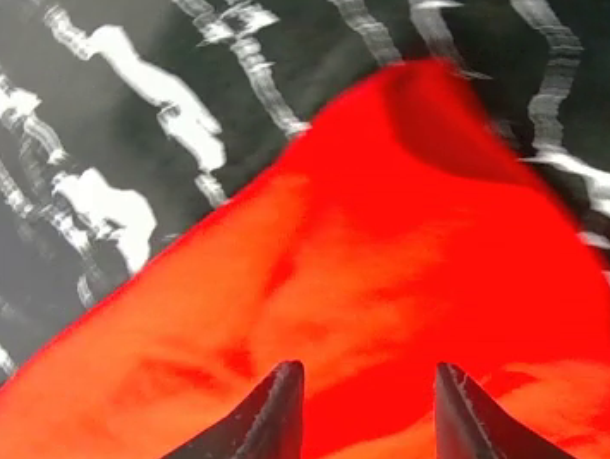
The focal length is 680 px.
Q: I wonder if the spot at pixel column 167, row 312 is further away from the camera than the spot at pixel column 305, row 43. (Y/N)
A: Y
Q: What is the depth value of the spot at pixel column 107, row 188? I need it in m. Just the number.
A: 0.241
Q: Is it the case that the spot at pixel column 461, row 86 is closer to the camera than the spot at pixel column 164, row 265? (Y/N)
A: Y
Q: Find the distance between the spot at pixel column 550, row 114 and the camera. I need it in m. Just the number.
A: 0.162
